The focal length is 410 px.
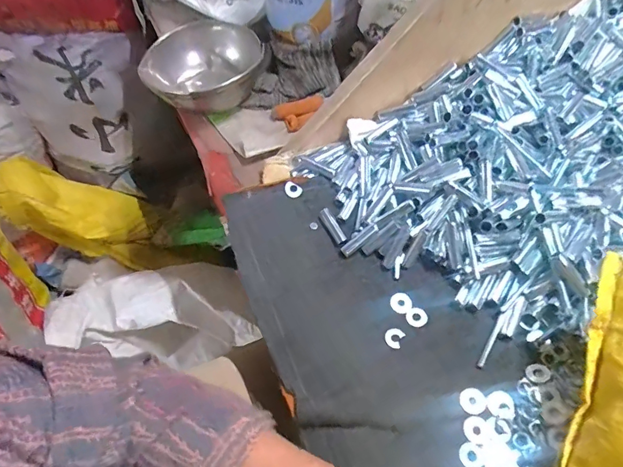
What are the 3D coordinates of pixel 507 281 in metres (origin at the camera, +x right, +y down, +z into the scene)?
(0.183, 0.045, 0.386)

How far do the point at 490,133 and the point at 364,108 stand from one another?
13.7 centimetres

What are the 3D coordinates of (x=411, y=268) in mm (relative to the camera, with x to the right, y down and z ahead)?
(98, 34, 409)

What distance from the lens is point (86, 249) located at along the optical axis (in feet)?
2.892

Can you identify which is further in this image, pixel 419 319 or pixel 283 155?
pixel 283 155

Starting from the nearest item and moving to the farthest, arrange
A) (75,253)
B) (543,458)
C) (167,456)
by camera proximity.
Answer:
(167,456), (543,458), (75,253)

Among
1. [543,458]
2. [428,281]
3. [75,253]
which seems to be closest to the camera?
[543,458]

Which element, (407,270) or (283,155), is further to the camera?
(283,155)

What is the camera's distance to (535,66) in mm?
475

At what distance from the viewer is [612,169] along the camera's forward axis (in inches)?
16.58

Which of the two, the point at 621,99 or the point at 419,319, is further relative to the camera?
the point at 621,99

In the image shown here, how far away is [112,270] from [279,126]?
64.5cm

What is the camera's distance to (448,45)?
1.492 ft

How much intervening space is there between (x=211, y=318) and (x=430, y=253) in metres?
0.449

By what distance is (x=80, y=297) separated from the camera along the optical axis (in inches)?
30.91

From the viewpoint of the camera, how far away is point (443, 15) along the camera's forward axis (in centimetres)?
41.7

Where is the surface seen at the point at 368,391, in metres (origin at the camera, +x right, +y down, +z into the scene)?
(0.047, 0.129, 0.339)

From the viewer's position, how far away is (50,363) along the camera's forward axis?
24.9cm

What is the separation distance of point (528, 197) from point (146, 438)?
0.384 meters

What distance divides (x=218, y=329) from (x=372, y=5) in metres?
0.548

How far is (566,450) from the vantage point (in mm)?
282

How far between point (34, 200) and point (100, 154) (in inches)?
6.50

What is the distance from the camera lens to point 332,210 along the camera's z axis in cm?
44.7
